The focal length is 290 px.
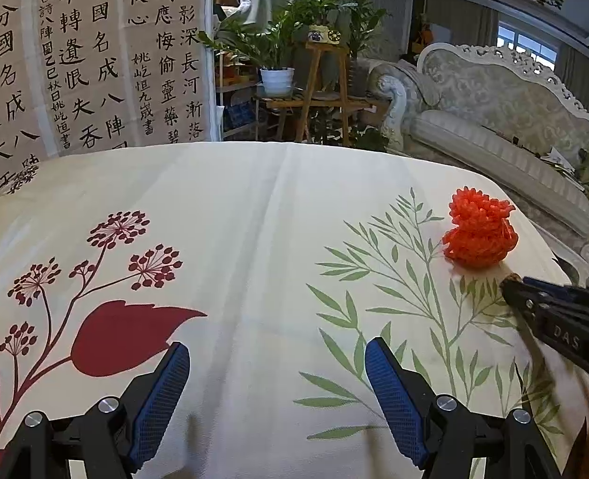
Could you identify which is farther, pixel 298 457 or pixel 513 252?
pixel 513 252

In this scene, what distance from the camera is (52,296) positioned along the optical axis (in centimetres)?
14.8

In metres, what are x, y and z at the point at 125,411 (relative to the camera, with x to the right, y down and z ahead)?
(-0.048, 0.048, 0.061)

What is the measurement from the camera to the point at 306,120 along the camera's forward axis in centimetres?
128.0

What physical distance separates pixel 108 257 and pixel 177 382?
5.46 inches

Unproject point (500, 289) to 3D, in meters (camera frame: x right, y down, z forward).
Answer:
(0.168, 0.035, 0.188)

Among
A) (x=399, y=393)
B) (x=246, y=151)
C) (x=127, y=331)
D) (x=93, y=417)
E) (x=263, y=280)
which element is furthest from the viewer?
(x=246, y=151)

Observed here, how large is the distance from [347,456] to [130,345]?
0.126 metres

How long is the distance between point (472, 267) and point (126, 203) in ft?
1.030

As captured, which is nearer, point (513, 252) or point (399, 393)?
point (399, 393)

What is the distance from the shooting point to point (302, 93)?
3.954ft

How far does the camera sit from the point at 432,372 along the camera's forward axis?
0.134 m

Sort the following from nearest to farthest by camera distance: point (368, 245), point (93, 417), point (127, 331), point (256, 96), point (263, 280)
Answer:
1. point (93, 417)
2. point (127, 331)
3. point (263, 280)
4. point (368, 245)
5. point (256, 96)

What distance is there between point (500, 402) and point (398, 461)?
0.076m

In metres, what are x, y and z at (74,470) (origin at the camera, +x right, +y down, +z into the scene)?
(-0.103, 0.105, 0.070)

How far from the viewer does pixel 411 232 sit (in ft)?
0.764

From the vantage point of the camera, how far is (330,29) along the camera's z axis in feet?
3.491

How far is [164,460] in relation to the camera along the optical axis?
0.088 m

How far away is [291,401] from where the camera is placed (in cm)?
11.9

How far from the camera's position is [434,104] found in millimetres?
1647

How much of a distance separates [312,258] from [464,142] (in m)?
1.544

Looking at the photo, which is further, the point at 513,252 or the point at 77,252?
the point at 513,252

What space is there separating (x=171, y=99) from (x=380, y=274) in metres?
0.996
